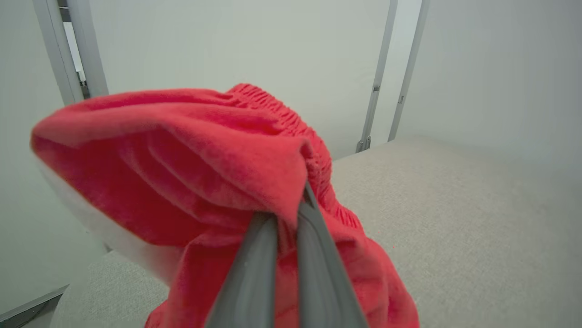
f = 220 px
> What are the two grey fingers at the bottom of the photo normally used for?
They are used to grip and hold objects.
> Need to know if pixel (509,202) is further from the camera than the point @ (454,219). Return a boolean.
True
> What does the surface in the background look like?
Pale grey, finely speckled, with a curved edge
> From the camera, how far is pixel (323,54)? Say it as you would aloud.
Seven hundred ninety-four millimetres
> Pixel (454,201) — depth? Say it as you would aloud.
Four hundred thirty-four millimetres
> How far into the scene is pixel (475,236), counting from the camera? Say it as you would aloud.
Three hundred fifty-one millimetres
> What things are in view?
Cloth item, gripper fingers, pale surface, whitish panels
